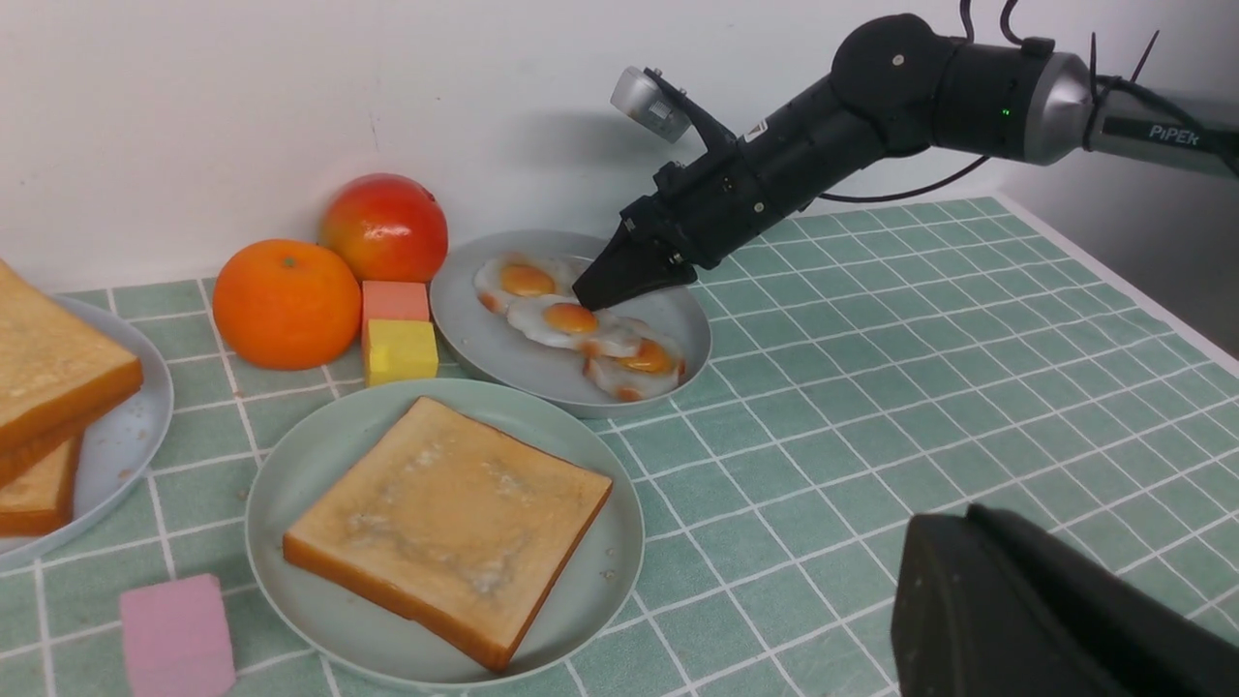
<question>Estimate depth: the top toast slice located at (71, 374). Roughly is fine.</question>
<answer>0.40 m</answer>
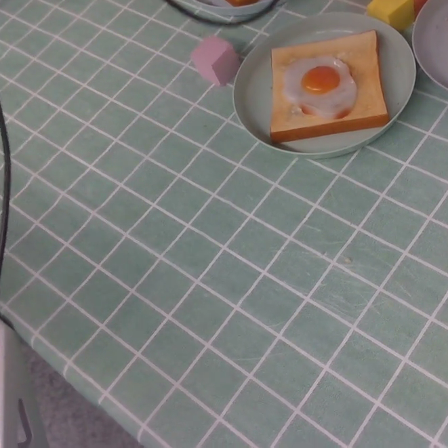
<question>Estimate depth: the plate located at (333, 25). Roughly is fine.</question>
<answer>0.67 m</answer>
